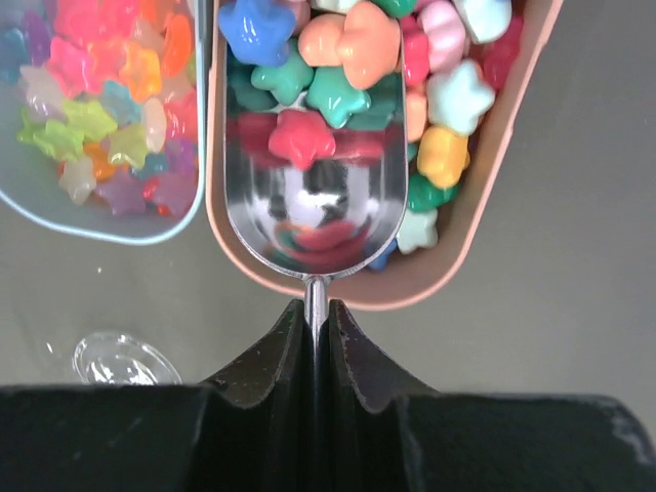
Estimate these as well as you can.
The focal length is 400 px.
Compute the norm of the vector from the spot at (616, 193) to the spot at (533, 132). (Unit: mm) 47 mm
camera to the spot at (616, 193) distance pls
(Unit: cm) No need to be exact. 17 cm
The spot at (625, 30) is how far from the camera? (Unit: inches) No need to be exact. 6 in
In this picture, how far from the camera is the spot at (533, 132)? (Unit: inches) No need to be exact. 7 in
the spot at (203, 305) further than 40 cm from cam nope
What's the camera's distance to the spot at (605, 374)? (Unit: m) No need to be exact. 0.22 m
